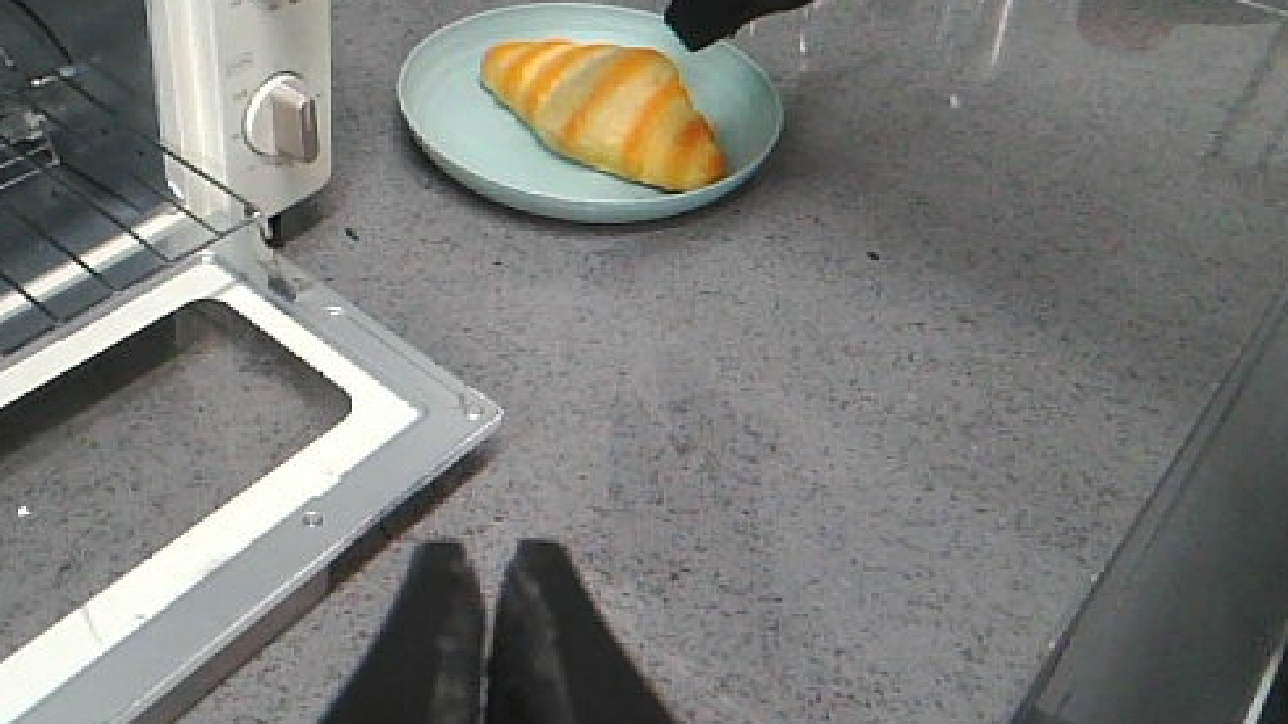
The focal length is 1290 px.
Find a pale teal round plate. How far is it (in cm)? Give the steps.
Location: (478, 142)
Opposite edges: (402, 112), (783, 112)
Span in pixels = 783 − 402 = 381 px
Real span ≈ 20.0 cm
Distance from the camera = focal length × real span ÷ span in pixels = 1290 × 20.0 ÷ 381 = 67.7 cm
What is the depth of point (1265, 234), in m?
0.642
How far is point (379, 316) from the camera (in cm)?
55.3
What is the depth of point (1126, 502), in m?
0.498
